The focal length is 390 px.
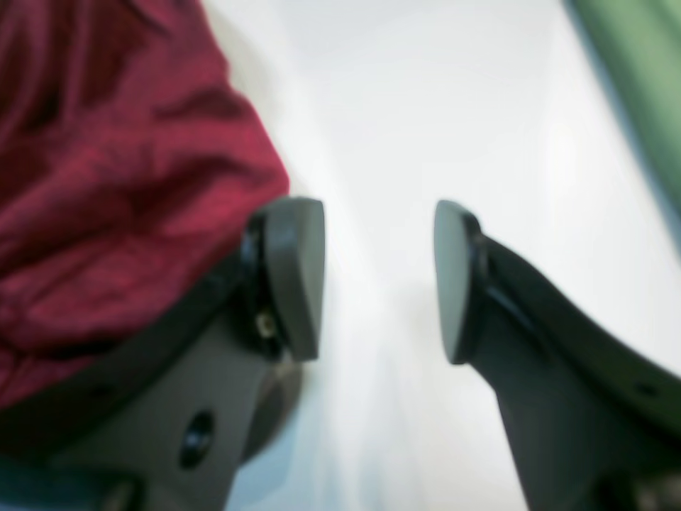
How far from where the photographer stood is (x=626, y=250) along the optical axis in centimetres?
17.0

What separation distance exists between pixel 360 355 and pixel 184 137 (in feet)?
0.363

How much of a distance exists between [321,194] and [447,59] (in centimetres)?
10.7

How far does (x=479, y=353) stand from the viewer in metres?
0.088

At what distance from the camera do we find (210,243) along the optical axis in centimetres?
15.6

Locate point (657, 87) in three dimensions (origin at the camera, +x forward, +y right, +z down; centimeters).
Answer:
(18.6, 16.6, -8.8)

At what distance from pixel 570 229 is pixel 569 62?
106 millimetres

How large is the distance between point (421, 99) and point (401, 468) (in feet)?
0.538

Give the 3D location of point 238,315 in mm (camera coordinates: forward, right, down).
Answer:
(84, -21, 13)

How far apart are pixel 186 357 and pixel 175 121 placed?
127mm

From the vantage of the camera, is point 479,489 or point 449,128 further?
point 449,128

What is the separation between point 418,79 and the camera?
195 mm

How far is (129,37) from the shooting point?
0.586 feet

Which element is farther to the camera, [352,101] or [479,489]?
[352,101]

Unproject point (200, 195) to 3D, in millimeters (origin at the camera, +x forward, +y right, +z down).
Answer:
(161, -55, -24)

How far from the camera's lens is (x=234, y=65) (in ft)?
0.625

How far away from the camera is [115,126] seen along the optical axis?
160 millimetres

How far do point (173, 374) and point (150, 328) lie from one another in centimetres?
1.3

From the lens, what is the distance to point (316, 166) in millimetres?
175

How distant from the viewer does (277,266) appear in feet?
0.282
